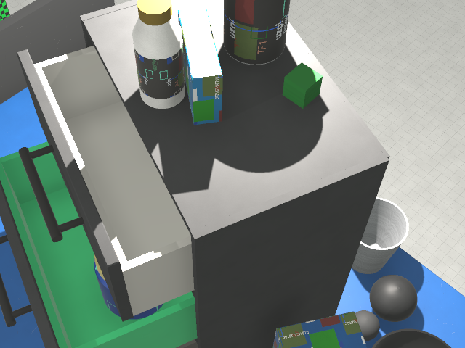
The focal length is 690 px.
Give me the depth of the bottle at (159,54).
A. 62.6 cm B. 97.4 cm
A
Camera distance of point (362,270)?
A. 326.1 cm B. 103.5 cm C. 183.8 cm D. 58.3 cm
B
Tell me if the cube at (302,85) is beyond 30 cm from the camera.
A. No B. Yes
B
